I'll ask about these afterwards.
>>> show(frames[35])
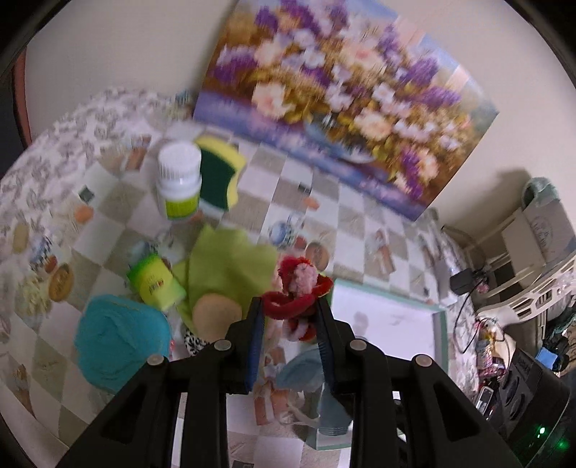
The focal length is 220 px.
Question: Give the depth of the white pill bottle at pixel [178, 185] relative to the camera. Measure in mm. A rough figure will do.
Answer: The white pill bottle at pixel [178, 185] has a depth from the camera of 218 millimeters.

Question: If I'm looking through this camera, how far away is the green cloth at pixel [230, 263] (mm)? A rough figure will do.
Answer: Measured from the camera, the green cloth at pixel [230, 263] is 219 millimeters away.

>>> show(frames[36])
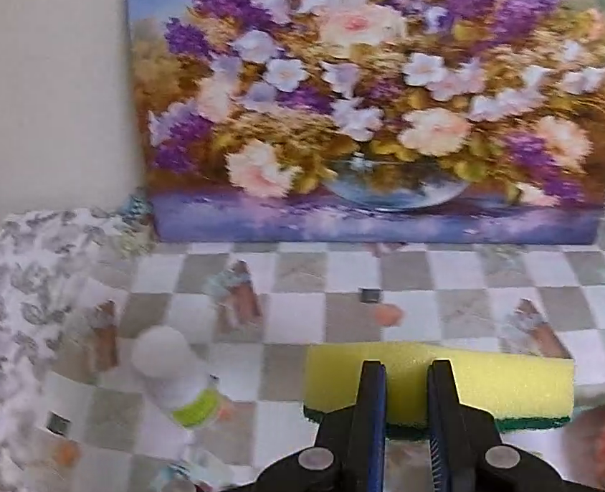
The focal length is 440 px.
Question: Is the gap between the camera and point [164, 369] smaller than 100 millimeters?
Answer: nope

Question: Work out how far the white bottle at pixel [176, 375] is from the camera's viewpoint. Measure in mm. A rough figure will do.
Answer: The photo places the white bottle at pixel [176, 375] at a depth of 330 millimeters.

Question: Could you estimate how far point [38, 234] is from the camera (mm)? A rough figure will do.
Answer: Measured from the camera, point [38, 234] is 632 millimeters away.

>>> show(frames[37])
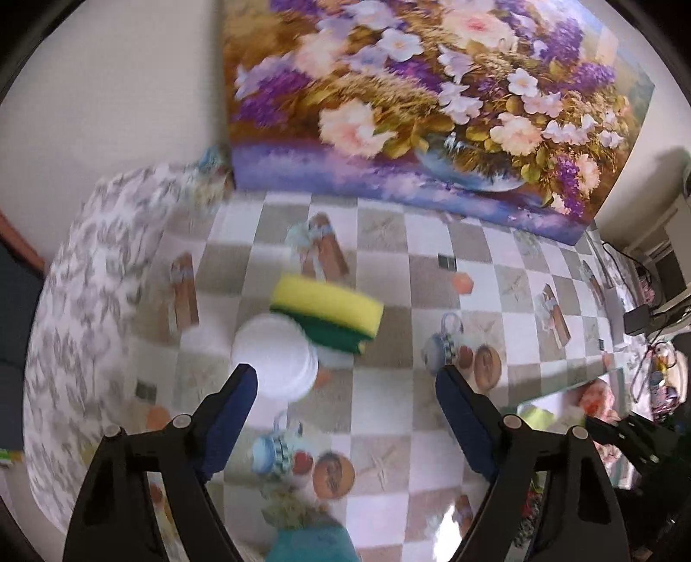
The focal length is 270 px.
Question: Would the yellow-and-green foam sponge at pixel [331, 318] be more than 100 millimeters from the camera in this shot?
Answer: yep

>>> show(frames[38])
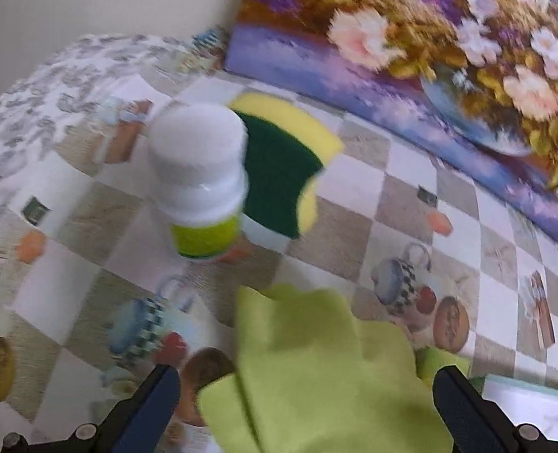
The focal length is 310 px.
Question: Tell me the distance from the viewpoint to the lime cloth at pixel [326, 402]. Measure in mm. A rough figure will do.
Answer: The lime cloth at pixel [326, 402] appears at a camera distance of 123 millimeters.

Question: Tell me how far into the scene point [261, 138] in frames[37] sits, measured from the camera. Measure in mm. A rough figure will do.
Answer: The distance between the camera and point [261, 138] in frames[37] comes out to 265 millimeters.

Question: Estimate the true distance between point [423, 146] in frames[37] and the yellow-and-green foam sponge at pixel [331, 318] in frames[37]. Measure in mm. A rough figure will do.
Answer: The 3D distance between point [423, 146] in frames[37] and the yellow-and-green foam sponge at pixel [331, 318] in frames[37] comes to 239 millimeters.

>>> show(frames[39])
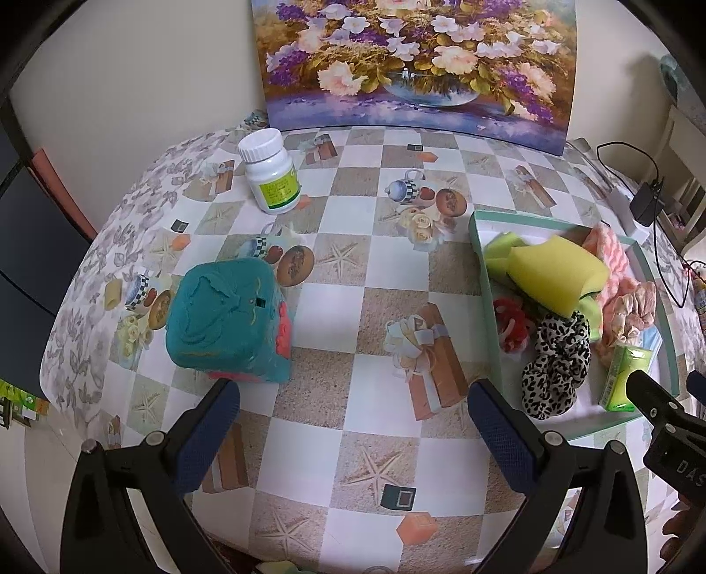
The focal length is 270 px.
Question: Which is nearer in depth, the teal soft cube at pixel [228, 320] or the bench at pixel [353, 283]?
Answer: Of the teal soft cube at pixel [228, 320] and the bench at pixel [353, 283], the camera is closer to the teal soft cube.

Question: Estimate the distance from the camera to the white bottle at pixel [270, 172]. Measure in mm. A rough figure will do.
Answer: The distance between the lens and the white bottle at pixel [270, 172] is 266 millimeters.

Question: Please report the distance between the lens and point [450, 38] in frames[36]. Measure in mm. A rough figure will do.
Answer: The range from the camera to point [450, 38] in frames[36] is 407 millimeters.

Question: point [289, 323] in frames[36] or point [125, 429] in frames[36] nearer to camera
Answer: Of point [289, 323] in frames[36] and point [125, 429] in frames[36], the camera is closer to point [125, 429] in frames[36].

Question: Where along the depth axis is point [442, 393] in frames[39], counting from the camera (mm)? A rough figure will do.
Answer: Point [442, 393] in frames[39] has a depth from the camera of 206 millimeters.

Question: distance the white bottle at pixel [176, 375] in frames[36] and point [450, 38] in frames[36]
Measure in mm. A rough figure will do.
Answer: The distance of the white bottle at pixel [176, 375] in frames[36] from point [450, 38] in frames[36] is about 413 millimeters.

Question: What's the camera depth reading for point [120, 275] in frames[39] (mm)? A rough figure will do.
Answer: Along the camera's viewing axis, point [120, 275] in frames[39] is 315 millimeters out.

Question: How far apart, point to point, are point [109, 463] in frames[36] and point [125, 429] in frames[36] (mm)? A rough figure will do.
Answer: Taking depth into account, point [109, 463] in frames[36] and point [125, 429] in frames[36] are 41 millimeters apart.

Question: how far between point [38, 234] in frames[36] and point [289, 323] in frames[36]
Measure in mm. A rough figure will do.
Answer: The straight-line distance between point [38, 234] in frames[36] and point [289, 323] in frames[36] is 466 millimeters.

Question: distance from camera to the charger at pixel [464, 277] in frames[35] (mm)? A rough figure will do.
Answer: Along the camera's viewing axis, the charger at pixel [464, 277] in frames[35] is 378 millimeters out.

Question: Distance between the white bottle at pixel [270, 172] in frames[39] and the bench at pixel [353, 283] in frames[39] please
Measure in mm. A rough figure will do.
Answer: The straight-line distance between the white bottle at pixel [270, 172] in frames[39] and the bench at pixel [353, 283] in frames[39] is 156 millimeters.

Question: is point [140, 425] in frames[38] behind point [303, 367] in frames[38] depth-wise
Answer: nope

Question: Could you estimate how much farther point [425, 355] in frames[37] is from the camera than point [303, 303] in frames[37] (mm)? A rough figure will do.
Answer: Subtracting the depth of point [303, 303] in frames[37] from that of point [425, 355] in frames[37] gives 92 millimeters.

